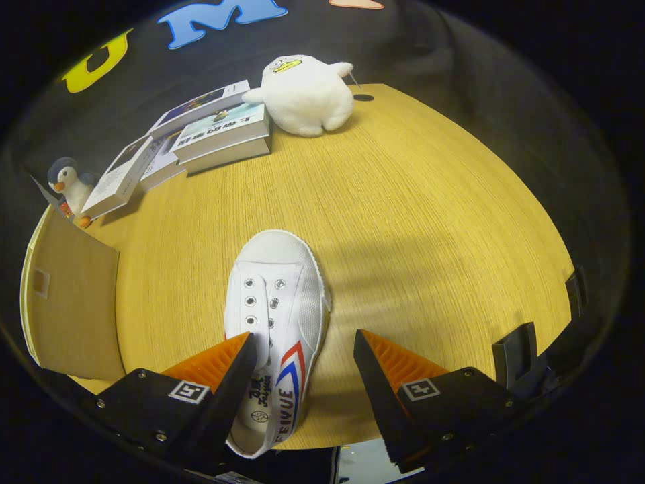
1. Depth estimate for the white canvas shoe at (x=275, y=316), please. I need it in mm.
The camera sees the white canvas shoe at (x=275, y=316) at a depth of 157 millimeters.
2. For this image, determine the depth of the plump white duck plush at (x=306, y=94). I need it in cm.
Looking through the camera, the plump white duck plush at (x=306, y=94) is about 26.6 centimeters away.
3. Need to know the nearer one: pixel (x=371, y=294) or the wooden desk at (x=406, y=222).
From the camera's viewpoint, the closer of pixel (x=371, y=294) and the wooden desk at (x=406, y=222) is pixel (x=371, y=294).
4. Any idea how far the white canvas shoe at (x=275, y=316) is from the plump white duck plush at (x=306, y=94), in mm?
distance from the white canvas shoe at (x=275, y=316) to the plump white duck plush at (x=306, y=94) is roughly 344 millimeters
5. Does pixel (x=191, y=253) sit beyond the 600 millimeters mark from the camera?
No.
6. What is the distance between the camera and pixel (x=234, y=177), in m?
Pixel (x=234, y=177) lies at roughly 0.315 meters from the camera.
